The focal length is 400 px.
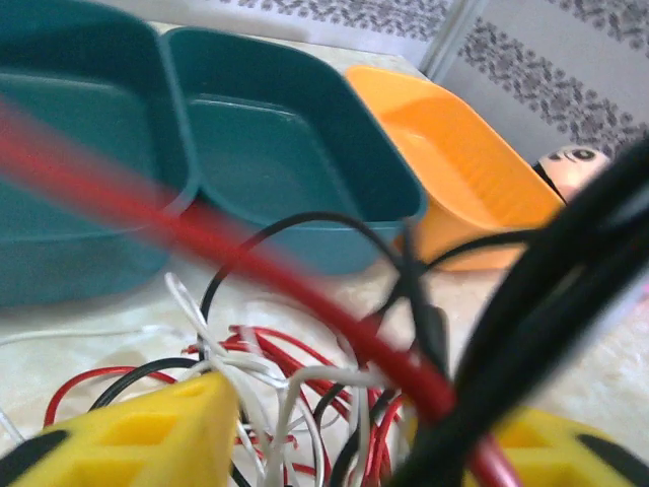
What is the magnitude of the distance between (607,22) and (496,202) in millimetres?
372

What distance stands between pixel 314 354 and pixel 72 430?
0.181 metres

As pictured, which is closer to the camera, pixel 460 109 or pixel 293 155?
pixel 293 155

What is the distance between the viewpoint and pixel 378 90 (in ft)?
1.455

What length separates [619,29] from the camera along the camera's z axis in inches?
21.33

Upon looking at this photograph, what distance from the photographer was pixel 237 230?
0.691ft

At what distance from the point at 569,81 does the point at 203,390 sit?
71.4 centimetres

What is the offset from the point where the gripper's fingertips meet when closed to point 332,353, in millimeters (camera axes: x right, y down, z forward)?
(8, 31, 151)

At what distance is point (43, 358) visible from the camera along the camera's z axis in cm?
18.7

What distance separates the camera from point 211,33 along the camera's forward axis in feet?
1.136

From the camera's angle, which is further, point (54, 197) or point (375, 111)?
point (375, 111)

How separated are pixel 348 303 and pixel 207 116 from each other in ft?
0.720

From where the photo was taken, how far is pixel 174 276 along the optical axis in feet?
0.783

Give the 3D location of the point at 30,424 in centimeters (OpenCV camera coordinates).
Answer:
(-12.3, 7.6, 16.9)

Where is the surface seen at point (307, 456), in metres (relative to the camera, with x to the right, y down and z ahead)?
(-0.005, 0.104, 0.196)

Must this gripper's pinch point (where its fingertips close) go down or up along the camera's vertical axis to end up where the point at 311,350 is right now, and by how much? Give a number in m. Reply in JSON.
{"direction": "down", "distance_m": 0.028}

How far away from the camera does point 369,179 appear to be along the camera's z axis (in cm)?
33.3

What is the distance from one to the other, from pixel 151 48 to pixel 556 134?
0.600 meters

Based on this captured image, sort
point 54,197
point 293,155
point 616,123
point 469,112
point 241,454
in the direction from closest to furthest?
point 241,454, point 54,197, point 293,155, point 469,112, point 616,123

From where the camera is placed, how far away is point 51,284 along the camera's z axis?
0.182m

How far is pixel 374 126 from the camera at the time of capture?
1.079 ft

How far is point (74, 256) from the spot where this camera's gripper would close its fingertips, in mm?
132

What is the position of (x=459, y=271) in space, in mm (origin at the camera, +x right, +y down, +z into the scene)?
(123, 21, 346)

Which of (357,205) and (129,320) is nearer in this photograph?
(129,320)

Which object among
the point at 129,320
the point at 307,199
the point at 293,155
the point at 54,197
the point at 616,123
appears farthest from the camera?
the point at 616,123

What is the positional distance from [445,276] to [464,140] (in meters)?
0.195

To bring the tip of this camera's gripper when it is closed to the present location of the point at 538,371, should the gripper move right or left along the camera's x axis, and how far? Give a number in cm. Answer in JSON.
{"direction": "right", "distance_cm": 2.6}
